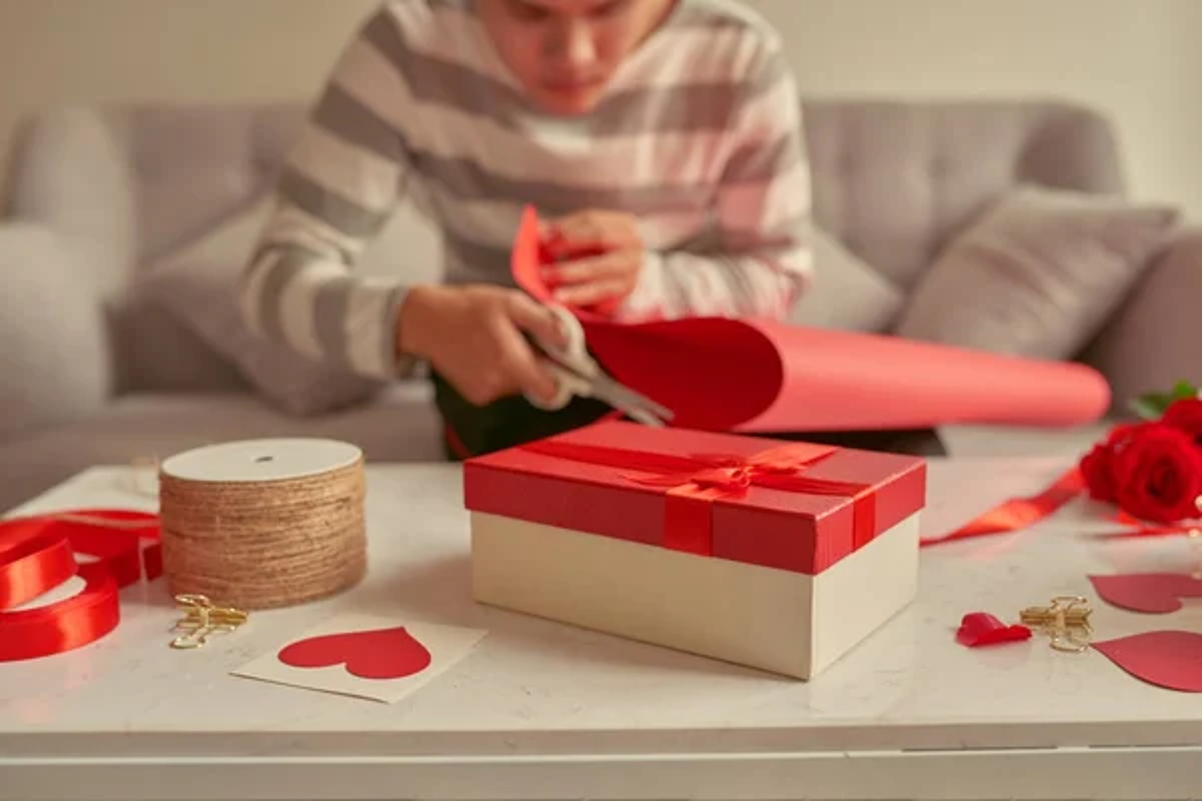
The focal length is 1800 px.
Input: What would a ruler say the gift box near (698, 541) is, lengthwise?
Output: 23.9 centimetres
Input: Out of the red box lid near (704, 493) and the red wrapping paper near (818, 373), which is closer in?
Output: the red box lid
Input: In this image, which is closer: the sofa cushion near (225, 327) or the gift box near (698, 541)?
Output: the gift box
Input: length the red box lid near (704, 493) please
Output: 24.8 centimetres
